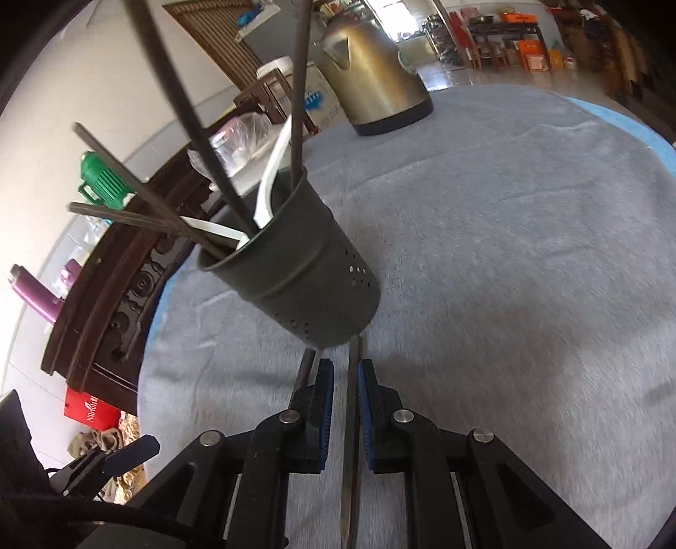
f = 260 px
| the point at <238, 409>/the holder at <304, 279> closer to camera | The holder at <304, 279> |
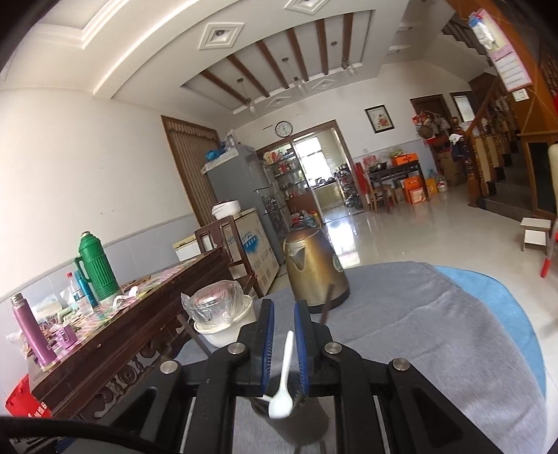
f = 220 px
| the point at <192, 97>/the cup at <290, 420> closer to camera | The cup at <290, 420> |
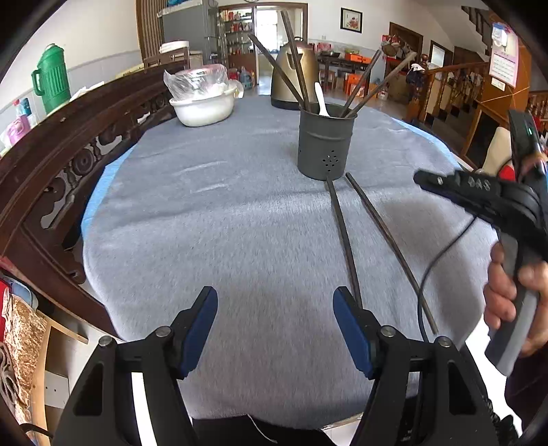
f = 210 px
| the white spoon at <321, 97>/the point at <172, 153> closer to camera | The white spoon at <321, 97> |
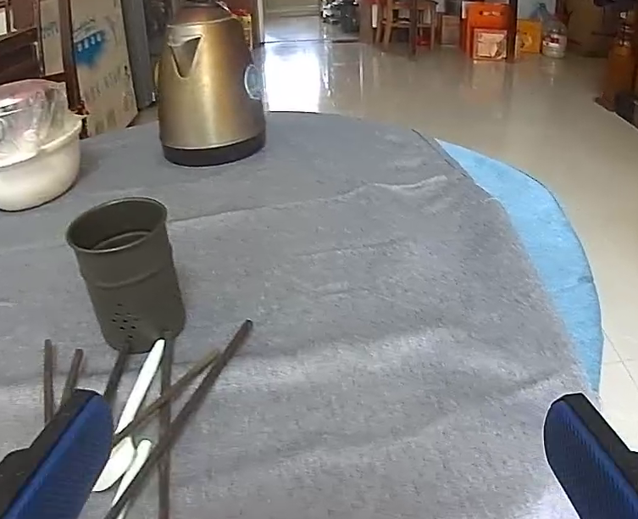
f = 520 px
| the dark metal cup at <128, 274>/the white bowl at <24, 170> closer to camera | The dark metal cup |
